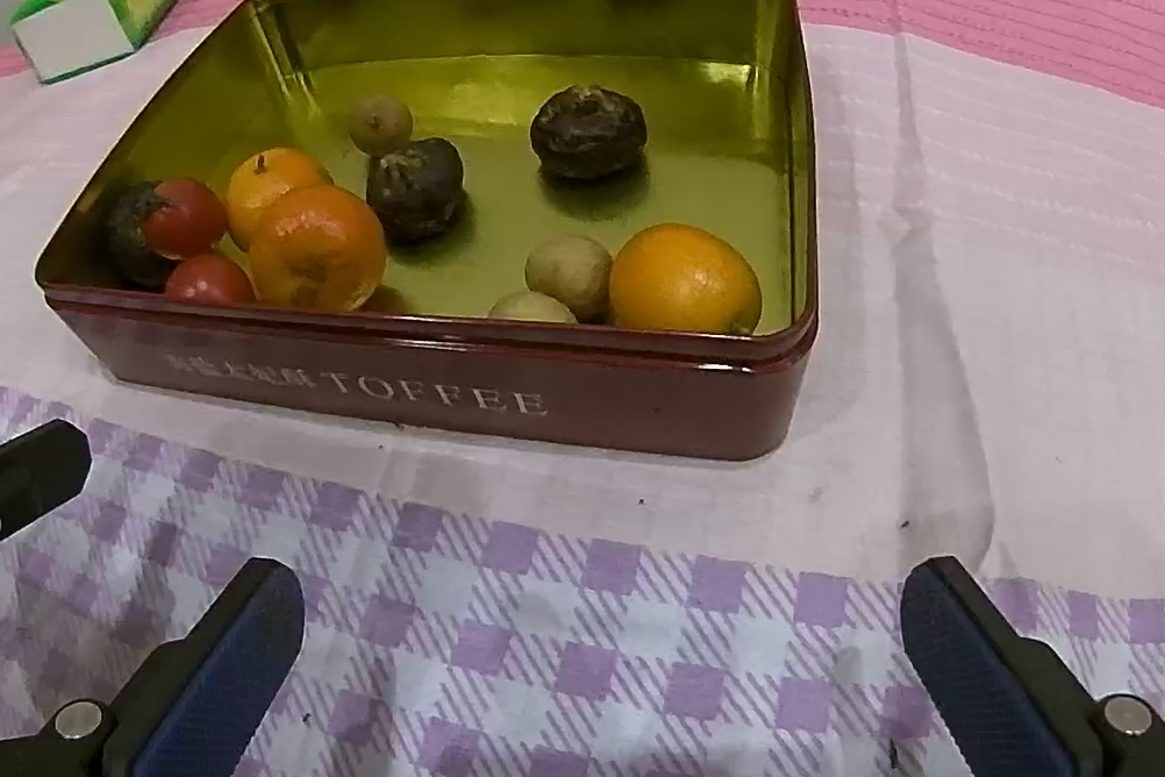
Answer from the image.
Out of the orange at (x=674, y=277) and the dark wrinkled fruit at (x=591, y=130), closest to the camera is the orange.
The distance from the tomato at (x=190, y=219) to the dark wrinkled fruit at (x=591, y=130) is 13.6 cm.
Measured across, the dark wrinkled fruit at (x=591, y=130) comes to 3.9 cm.
